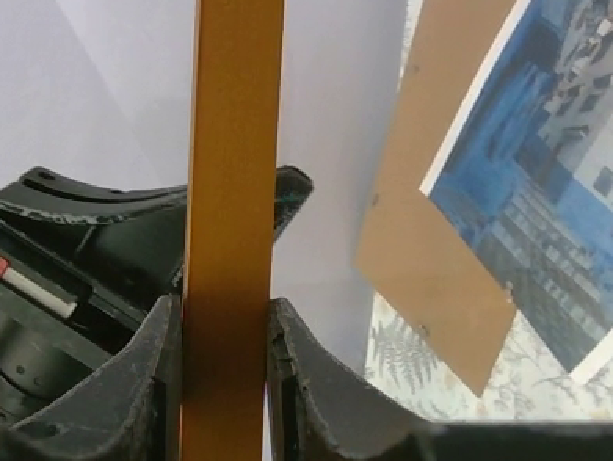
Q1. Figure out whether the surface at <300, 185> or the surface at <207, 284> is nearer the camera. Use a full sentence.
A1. Comparing how far the surface at <207, 284> and the surface at <300, 185> are from the camera, the nearer is the surface at <207, 284>.

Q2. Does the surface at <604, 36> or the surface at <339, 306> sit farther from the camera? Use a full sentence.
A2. Of the surface at <604, 36> and the surface at <339, 306>, the one farther from the camera is the surface at <339, 306>.

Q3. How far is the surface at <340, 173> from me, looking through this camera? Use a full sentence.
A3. Relative to the camera, the surface at <340, 173> sits at a depth of 35.0 in.

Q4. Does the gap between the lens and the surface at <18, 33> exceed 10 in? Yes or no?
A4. yes

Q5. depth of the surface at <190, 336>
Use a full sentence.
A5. From the viewpoint of this photo, the surface at <190, 336> is 5.3 in away.

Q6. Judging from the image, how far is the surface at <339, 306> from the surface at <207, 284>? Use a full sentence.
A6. The vector from the surface at <339, 306> to the surface at <207, 284> has a length of 31.6 in.

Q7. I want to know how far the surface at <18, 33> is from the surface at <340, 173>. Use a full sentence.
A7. The real-world distance between the surface at <18, 33> and the surface at <340, 173> is approximately 18.1 in.

